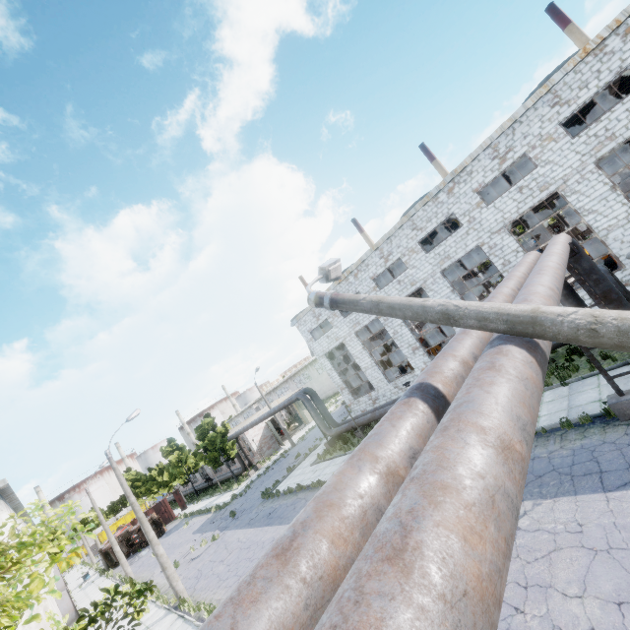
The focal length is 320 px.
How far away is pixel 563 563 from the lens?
6574 mm

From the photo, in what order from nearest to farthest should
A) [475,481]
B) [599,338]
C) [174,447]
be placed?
[475,481] → [599,338] → [174,447]

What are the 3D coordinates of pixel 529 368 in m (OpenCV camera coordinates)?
(1.84, 0.46, 2.70)

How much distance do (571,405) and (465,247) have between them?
1124cm

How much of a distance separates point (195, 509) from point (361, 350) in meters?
32.3

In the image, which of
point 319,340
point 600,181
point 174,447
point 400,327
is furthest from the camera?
point 174,447

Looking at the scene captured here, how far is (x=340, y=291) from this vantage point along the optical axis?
2683 centimetres

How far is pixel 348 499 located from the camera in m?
2.26

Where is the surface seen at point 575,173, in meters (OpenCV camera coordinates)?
(12.97, -7.03, 15.69)

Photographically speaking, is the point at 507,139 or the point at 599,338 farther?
the point at 507,139

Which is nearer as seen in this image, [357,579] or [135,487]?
[357,579]

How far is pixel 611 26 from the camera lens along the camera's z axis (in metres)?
13.5

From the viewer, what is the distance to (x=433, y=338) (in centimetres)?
3753

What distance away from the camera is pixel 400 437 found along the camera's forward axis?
283 cm

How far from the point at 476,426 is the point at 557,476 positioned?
9.68m

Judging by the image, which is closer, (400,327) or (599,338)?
(599,338)

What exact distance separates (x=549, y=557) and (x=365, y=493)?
767cm

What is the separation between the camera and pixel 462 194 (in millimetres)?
19016

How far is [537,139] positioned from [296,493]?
25.2 m

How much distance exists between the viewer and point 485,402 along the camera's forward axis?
2.21 meters

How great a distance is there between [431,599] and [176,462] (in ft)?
179

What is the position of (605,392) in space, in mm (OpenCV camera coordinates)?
(9999, 2656, 10828)

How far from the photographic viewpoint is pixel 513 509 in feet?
5.32
